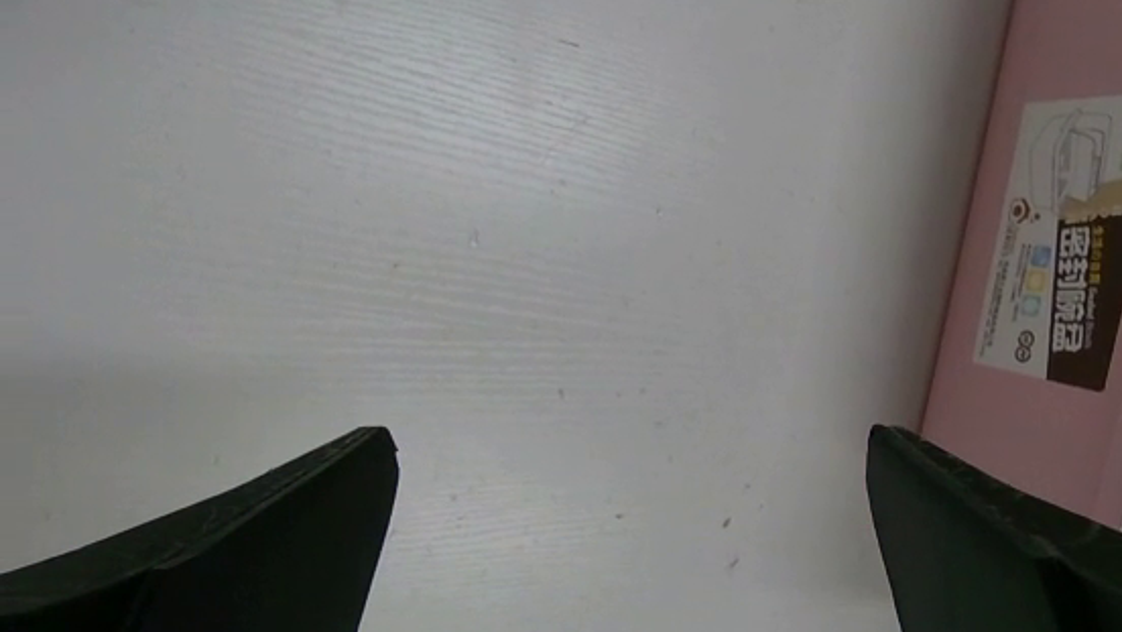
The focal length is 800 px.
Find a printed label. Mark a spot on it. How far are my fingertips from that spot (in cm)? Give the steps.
Where the fingertips would meet: pixel (624, 443), depth ≈ 14.9 cm
Printed label: pixel (1078, 202), depth ≈ 41.3 cm
Ahead = object depth - fingertip depth = 41.3 - 14.9 = 26.4 cm
Right of the fingertips ≈ 22.7 cm
Down from the fingertips ≈ -9.7 cm
Straight-line distance = √(ahead² + right² + down²) = √(26.4² + 22.7² + (-9.7)²) = 36.1 cm
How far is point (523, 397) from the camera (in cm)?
34.2
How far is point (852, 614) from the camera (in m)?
0.509
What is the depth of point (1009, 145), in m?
0.452
